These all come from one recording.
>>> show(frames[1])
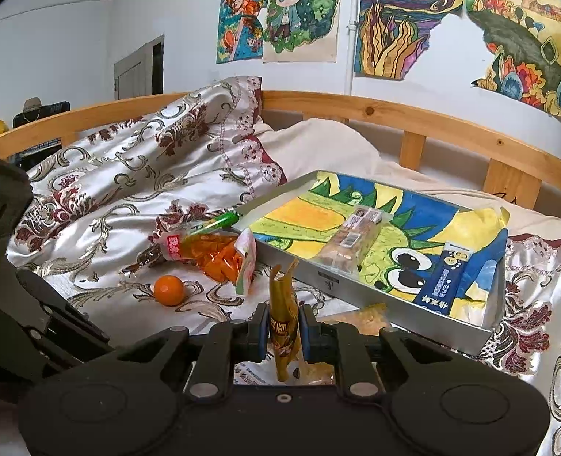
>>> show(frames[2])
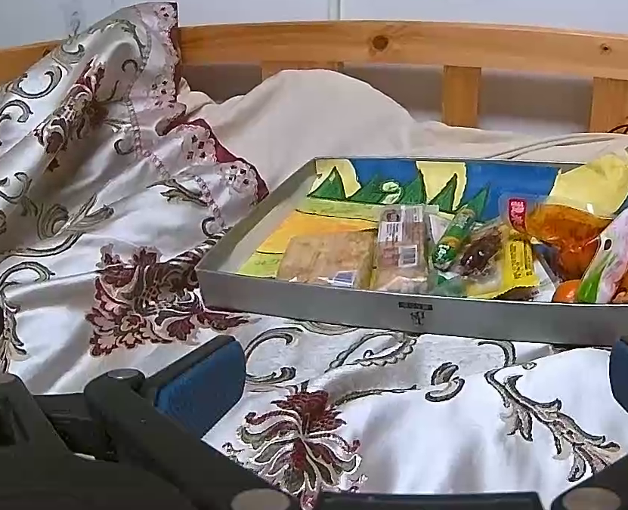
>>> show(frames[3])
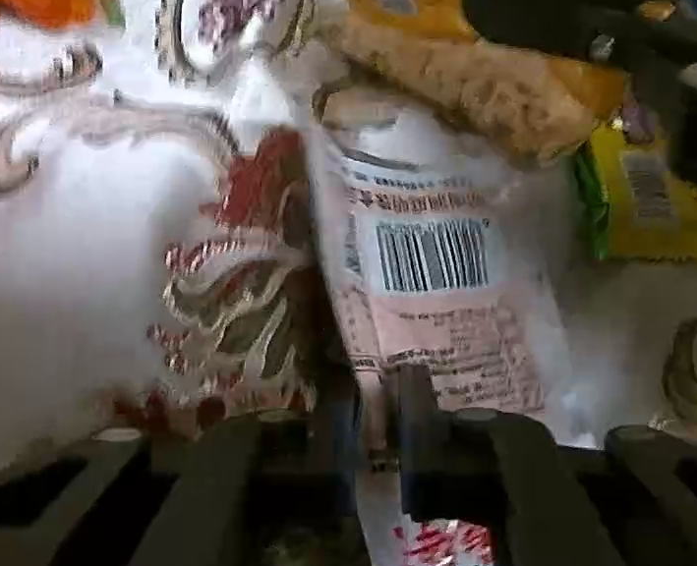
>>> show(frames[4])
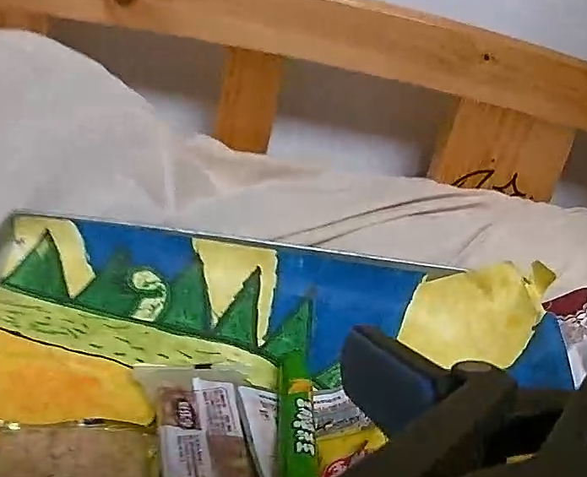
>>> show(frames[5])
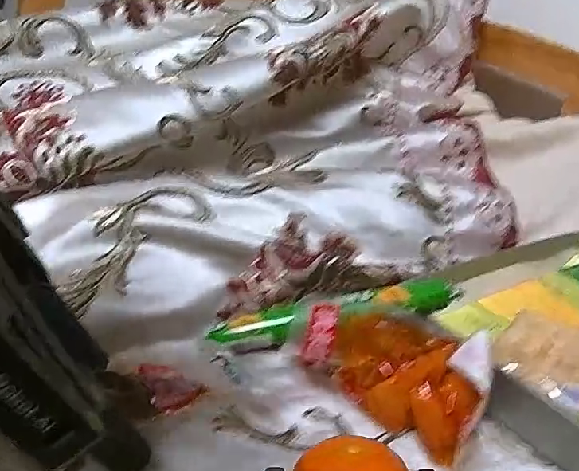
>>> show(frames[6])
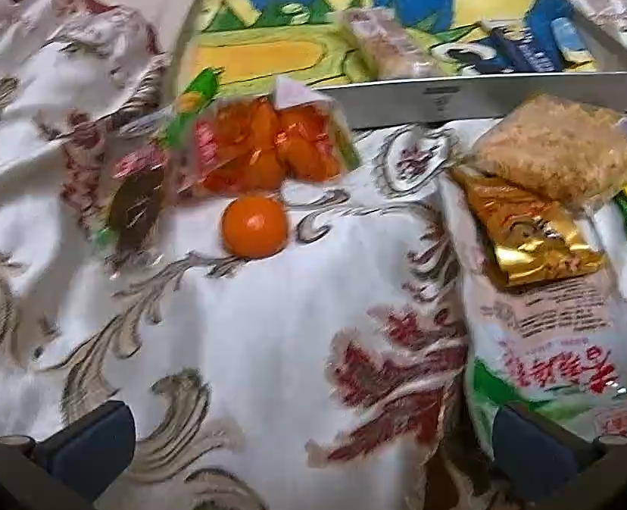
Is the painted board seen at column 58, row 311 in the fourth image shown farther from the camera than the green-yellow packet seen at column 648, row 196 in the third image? Yes
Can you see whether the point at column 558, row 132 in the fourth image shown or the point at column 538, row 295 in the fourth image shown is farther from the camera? The point at column 558, row 132 in the fourth image shown
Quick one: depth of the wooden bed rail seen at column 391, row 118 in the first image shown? Approximately 508 mm
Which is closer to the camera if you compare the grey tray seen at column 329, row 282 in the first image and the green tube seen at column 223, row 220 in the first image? The grey tray
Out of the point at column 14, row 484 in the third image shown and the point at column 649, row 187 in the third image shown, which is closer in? The point at column 14, row 484 in the third image shown
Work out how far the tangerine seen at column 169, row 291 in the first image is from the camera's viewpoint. Approximately 255 mm
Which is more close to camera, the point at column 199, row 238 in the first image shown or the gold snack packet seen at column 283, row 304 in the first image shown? The gold snack packet seen at column 283, row 304 in the first image shown
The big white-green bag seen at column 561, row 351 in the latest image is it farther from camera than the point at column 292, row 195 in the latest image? No
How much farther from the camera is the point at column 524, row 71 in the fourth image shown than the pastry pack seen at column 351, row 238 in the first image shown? 167 mm
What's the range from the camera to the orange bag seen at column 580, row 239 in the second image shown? Approximately 377 mm
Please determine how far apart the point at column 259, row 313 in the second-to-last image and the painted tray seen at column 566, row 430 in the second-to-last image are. Approximately 181 mm
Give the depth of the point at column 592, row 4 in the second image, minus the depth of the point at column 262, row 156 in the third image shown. 429 mm
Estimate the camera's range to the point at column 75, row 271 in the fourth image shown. Approximately 378 mm
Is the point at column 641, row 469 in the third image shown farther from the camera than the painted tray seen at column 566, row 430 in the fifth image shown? No
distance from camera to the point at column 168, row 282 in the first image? Approximately 261 mm
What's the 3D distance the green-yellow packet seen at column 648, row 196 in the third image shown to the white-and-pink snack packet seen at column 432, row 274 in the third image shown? Approximately 87 mm
